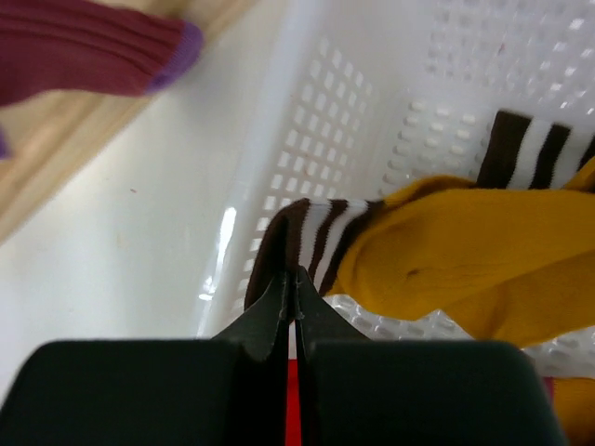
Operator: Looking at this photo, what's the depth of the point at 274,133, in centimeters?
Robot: roughly 15.2cm
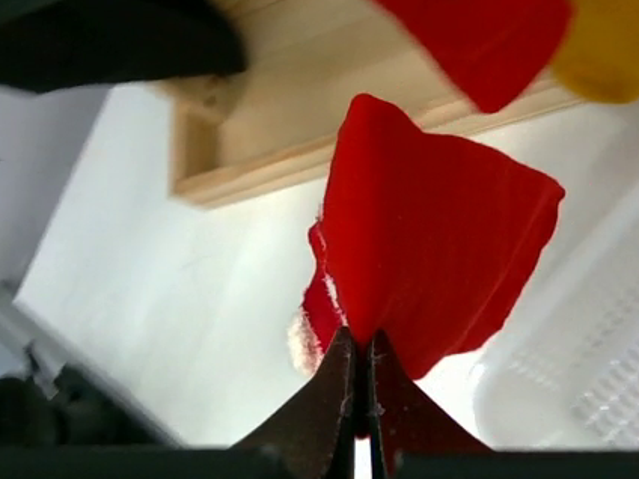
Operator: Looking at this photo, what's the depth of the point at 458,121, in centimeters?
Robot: roughly 48.2cm
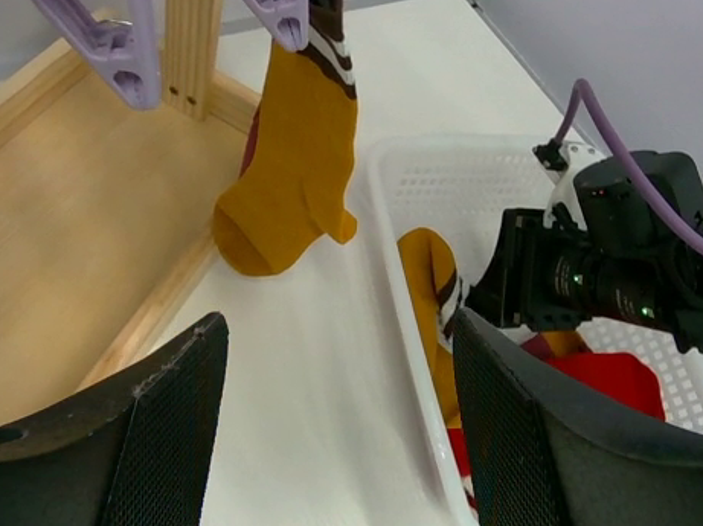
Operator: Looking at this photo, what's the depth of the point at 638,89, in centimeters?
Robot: roughly 75.8cm
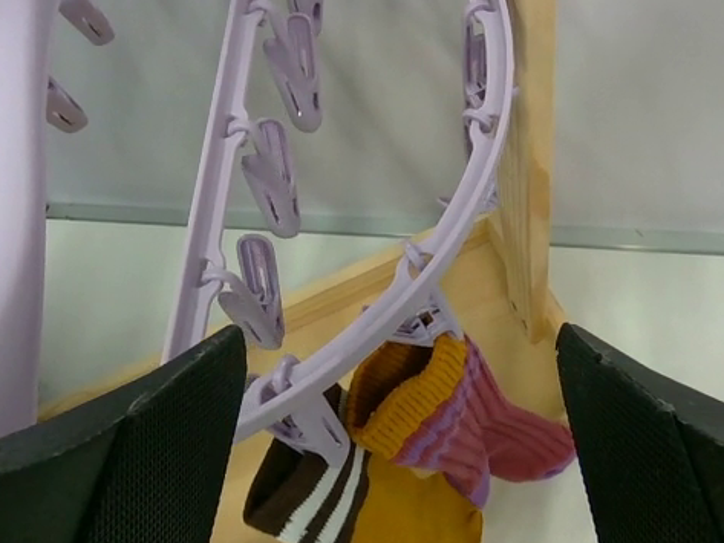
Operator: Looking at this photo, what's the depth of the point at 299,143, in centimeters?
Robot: roughly 62.5cm
